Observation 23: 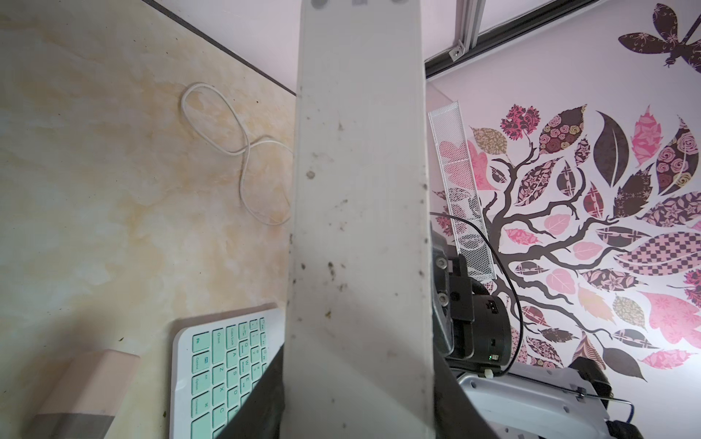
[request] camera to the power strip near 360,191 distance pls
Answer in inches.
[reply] Roughly 2.9 inches.
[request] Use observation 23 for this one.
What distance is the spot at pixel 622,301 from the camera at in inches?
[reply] Roughly 23.1 inches.
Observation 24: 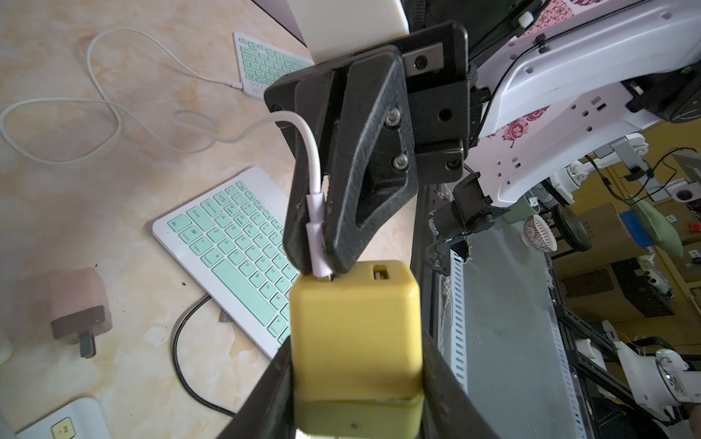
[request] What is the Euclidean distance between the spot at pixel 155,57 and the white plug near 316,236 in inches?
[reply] Roughly 17.5 inches.
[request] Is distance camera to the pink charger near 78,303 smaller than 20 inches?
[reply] Yes.
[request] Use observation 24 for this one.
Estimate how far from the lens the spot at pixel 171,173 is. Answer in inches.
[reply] Roughly 11.7 inches.
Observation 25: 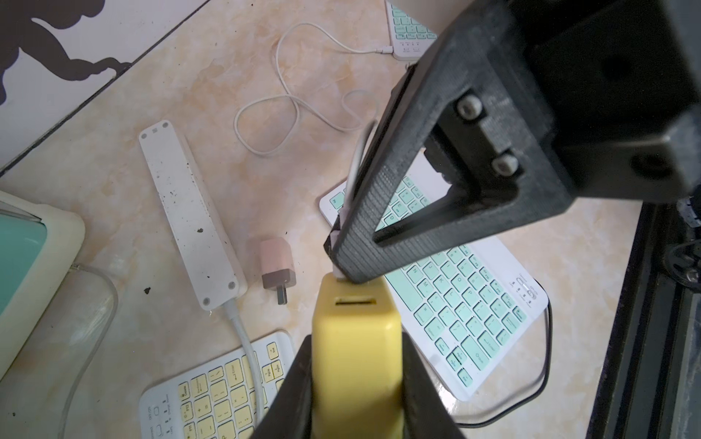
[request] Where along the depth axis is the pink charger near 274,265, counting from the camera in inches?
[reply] Roughly 9.5 inches.
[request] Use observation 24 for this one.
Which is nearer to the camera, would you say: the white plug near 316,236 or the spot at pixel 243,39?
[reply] The white plug near 316,236.
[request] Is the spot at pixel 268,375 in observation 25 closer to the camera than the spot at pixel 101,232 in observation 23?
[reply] No.
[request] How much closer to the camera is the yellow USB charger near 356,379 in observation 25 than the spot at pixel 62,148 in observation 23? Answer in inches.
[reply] 5.0 inches.
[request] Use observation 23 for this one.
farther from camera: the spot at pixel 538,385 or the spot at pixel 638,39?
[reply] The spot at pixel 638,39.
